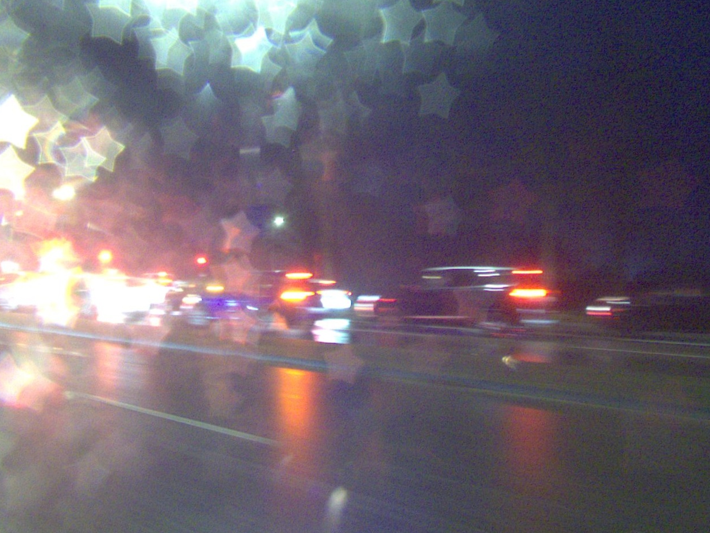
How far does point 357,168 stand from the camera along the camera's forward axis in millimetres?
27051

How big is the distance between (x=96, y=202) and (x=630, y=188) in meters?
33.8

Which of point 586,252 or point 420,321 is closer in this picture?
point 420,321

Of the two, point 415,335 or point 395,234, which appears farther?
point 395,234

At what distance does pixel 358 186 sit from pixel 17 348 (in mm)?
21823

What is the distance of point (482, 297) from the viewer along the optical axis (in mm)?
14169

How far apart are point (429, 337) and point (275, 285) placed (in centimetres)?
378

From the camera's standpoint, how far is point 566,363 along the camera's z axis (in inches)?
343

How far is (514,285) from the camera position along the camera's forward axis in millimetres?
13906

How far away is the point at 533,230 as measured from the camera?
262ft

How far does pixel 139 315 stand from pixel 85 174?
26.5 meters

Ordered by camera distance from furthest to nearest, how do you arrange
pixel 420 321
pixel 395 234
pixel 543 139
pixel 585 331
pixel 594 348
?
1. pixel 395 234
2. pixel 543 139
3. pixel 585 331
4. pixel 420 321
5. pixel 594 348

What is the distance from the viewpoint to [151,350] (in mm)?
10409

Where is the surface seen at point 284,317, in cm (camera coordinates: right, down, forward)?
(-169, 118, 1357)

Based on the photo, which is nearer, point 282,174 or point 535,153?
point 535,153

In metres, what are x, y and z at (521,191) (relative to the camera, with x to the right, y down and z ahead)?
(6.44, -2.89, 23.84)

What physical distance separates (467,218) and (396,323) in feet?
73.2

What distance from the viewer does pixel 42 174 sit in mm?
37724

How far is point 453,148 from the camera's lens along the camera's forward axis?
128ft

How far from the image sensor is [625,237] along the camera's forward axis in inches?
1245

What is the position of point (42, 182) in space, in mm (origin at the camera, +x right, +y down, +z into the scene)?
(-22040, -5810, 37772)

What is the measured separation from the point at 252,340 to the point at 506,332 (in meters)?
6.09

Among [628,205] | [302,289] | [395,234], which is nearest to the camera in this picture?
[302,289]
